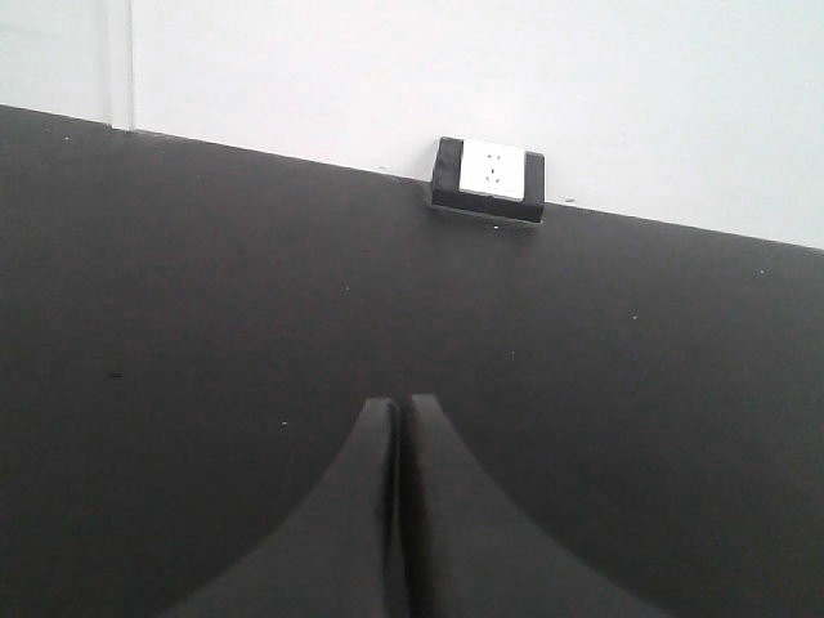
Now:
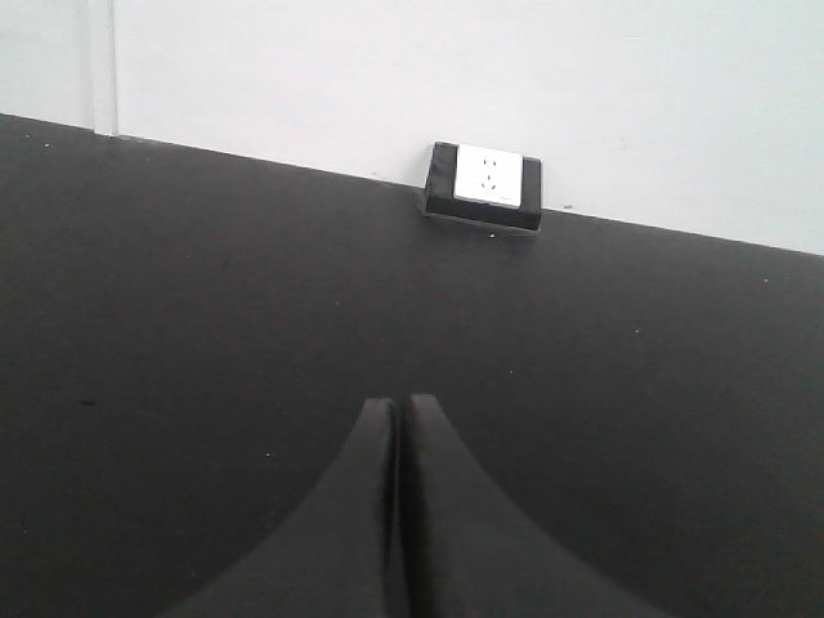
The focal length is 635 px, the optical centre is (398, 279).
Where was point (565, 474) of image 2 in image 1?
[563, 445]
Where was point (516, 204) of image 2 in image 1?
[519, 197]
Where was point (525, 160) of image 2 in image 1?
[528, 154]
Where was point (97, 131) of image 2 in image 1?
[114, 126]
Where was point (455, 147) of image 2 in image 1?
[459, 142]
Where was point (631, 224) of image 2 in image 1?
[631, 218]
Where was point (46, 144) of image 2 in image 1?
[66, 138]
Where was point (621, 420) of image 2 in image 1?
[617, 398]
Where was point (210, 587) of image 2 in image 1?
on the gripper
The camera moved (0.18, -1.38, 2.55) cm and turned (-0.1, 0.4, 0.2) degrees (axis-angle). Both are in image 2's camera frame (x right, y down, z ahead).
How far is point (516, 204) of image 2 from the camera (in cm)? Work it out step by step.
Match in image 1: (519, 197)
Lens distortion: small
With the camera's turn undone = (519, 197) rotated by (0.1, -0.4, -0.2) degrees = (514, 196)
Shift in y = 196 − 204 = -8 px, too small to triangulate
Depth by eye ≈ 78.9 cm
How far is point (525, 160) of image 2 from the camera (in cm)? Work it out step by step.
Match in image 1: (528, 154)
Lens distortion: small
With the camera's turn undone = (528, 154) rotated by (0.1, -0.4, -0.2) degrees = (523, 153)
Shift in y = 153 − 160 = -7 px, too small to triangulate
Depth by eye ≈ 83.2 cm
